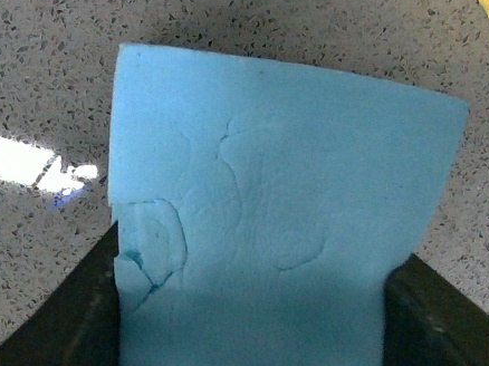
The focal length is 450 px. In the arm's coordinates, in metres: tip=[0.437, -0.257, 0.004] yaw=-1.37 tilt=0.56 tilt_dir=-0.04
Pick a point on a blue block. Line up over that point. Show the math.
Blue block: pixel (274, 185)
Spot straight below the gripper: (242, 222)
Error right in the picture ≈ -0.003 m
Error up in the picture ≈ 0.010 m
Picture right, in the arm's axes = (cos(yaw), sin(yaw)) = (cos(-1.37), sin(-1.37)) = (0.199, -0.980)
Picture up, in the arm's axes = (-sin(yaw), cos(yaw)) = (0.980, 0.199)
Move = error right · picture right + error up · picture up = -0.003 · (0.199, -0.980) + 0.010 · (0.980, 0.199) = (0.009, 0.005) m
New position = tip + move = (0.437, -0.257) + (0.009, 0.005) = (0.446, -0.252) m
Length of the move = √(0.009² + 0.005²) = 0.010 m
Lined up before moving (within 0.02 m)? 0.010 < 0.02, so yes
